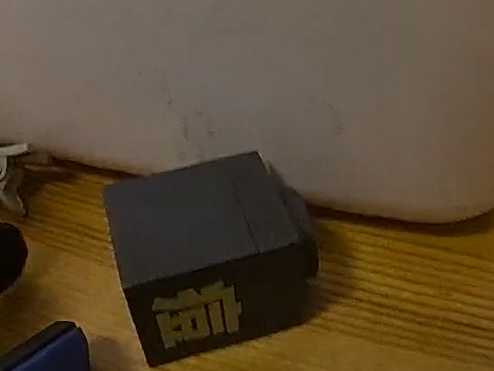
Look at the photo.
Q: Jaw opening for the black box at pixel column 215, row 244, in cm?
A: 4.3 cm
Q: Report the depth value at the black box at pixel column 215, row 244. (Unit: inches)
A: 5.5 in
